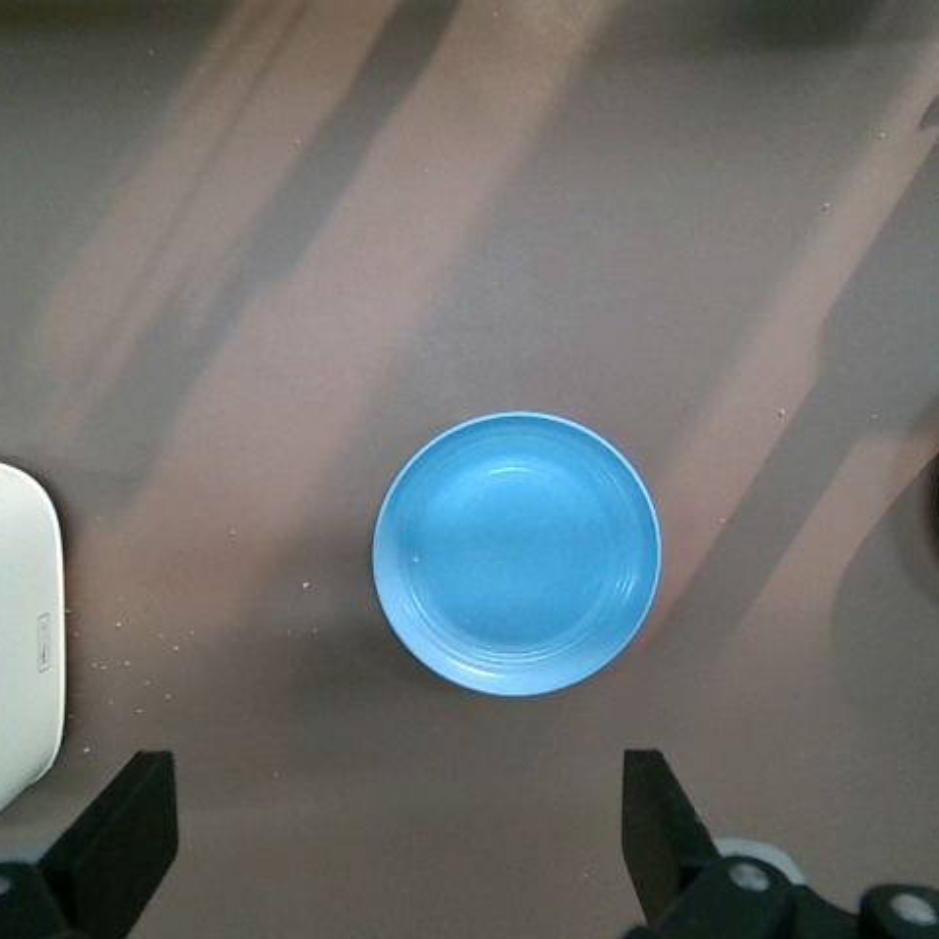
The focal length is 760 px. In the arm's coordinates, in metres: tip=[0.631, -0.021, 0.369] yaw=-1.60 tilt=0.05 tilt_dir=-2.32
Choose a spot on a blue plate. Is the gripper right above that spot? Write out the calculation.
Blue plate: at (515, 533)
Where the gripper would land: (417, 504)
Gap right in the picture ≈ 0.070 m
Gap up in the picture ≈ -0.023 m
Picture right, in the arm's axes = (cos(yaw), sin(yaw)) = (cos(-1.60), sin(-1.60)) = (-0.029, -1.000)
Picture up, in the arm's axes = (-sin(yaw), cos(yaw)) = (1.000, -0.029)
Move = gap right · picture right + gap up · picture up = 0.070 · (-0.029, -1.000) + (-0.023) · (1.000, -0.029) = (-0.025, -0.069) m
Target = tip + move = (0.631, -0.021) + (-0.025, -0.069) = (0.606, -0.090) m
Length of the move = √((-0.025)² + (-0.069)²) = 0.073 m
Lined up (within 0.02 m)? 0.073 ≥ 0.02, so no
